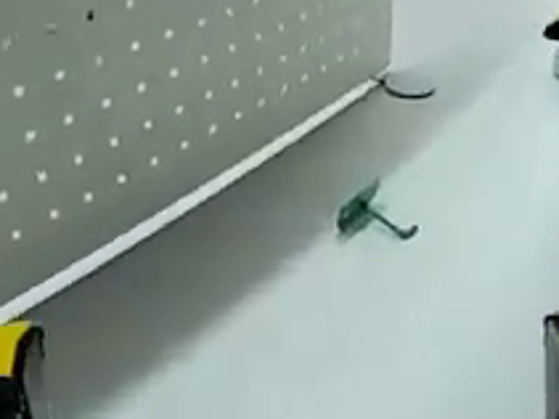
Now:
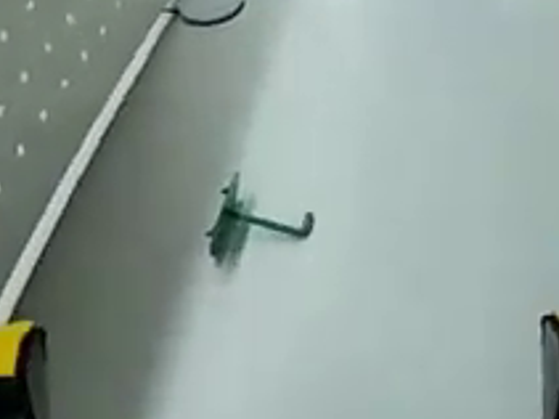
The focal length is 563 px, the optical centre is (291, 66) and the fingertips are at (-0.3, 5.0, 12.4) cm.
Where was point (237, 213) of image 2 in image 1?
[368, 207]
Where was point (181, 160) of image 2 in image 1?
[342, 169]
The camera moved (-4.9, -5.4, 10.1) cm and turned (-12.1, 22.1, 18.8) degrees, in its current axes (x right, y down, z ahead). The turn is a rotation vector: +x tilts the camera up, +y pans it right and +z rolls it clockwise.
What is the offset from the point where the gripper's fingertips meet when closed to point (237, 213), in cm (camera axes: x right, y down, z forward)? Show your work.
Match in image 1: (368, 207)
Lens distortion: small
Without the rotation = (368, 207) rotated by (12.1, -22.1, -18.8) degrees = (173, 91)
Shift in y = 91 - 213 = -122 px
Pixels from centre = 91 - 66 = 25 px
Depth = (focal length * move down - pixels from centre * move ahead) / shift = (563 * (-5.4) - 25 * 10.1) / (-122) = (-3040.2 - 252.5) / (-122) = -3292.7 / (-122) = 27.0 cm
Right of the camera ~ -2.7 cm
Down from the camera ~ 7.2 cm
From the fingertips = (right, down, depth) - fingertips = (-2.7, 7.2, 27.0) - (-0.3, 5.0, 12.4) = (-2.4, 2.2, 14.6) cm
Between the fingers? no
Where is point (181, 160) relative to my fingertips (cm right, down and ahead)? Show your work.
Match in image 1: (342, 169)
Lens distortion: small
Without the rotation = (342, 169) rotated by (12.1, -22.1, -18.8) degrees = (136, 65)
Shift in y = 65 - 160 = -95 px
Pixels from centre = 65 - 66 = -1 px
Depth = (focal length * move down - pixels from centre * move ahead) / shift = (563 * (-5.4) - (-1) * 10.1) / (-95) = (-3040.2 - (-10.1)) / (-95) = -3030.1 / (-95) = 31.9 cm
Right of the camera ~ -6.4 cm
Down from the camera ~ 5.4 cm
From the fingertips = (right, down, depth) - fingertips = (-6.4, 5.4, 31.9) - (-0.3, 5.0, 12.4) = (-6.1, 0.4, 19.5) cm
Between the fingers? no
